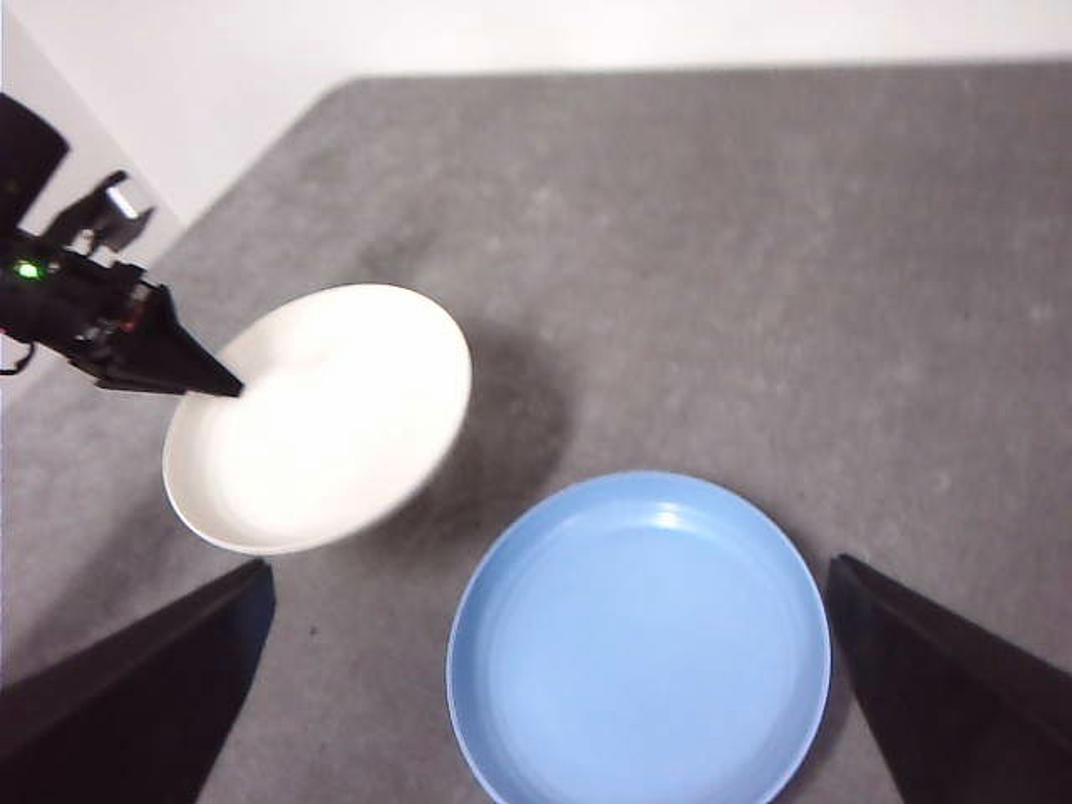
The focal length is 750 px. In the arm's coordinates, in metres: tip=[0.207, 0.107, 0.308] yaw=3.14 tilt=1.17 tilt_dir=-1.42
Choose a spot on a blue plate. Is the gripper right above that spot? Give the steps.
Blue plate: at (637, 644)
Where the gripper would land: below the image
Gap right in the image ~ -0.046 m
Gap up in the image ~ 0.126 m
Image right, in the arm's axes = (cos(yaw), sin(yaw)) = (cos(3.14), sin(3.14)) = (-1.000, 0.002)
Image up, in the arm's axes = (-sin(yaw), cos(yaw)) = (-0.002, -1.000)
Move = gap right * image right + gap up * image up = -0.046 * (-1.000, 0.002) + 0.126 * (-0.002, -1.000) = (0.046, -0.126) m
Goal = tip + move = (0.207, 0.107) + (0.046, -0.126) = (0.253, -0.019) m
Distance to move = sqrt(0.046**2 + (-0.126)**2) = 0.134 m
Lined up (within 0.02 m)? 0.134 >= 0.02, so no
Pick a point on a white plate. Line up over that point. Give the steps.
White plate: at (320, 421)
Where the gripper would land: below the image
Gap right in the image ~ -0.226 m
Gap up in the image ~ 0.270 m
Image right, in the arm's axes = (cos(yaw), sin(yaw)) = (cos(3.14), sin(3.14)) = (-1.000, 0.002)
Image up, in the arm's axes = (-sin(yaw), cos(yaw)) = (-0.002, -1.000)
Move = gap right * image right + gap up * image up = -0.226 * (-1.000, 0.002) + 0.270 * (-0.002, -1.000) = (0.225, -0.270) m
Goal = tip + move = (0.207, 0.107) + (0.225, -0.270) = (0.432, -0.163) m
Distance to move = sqrt(0.225**2 + (-0.270)**2) = 0.351 m
Lined up before moving (within 0.02 m)? 0.351 >= 0.02, so no
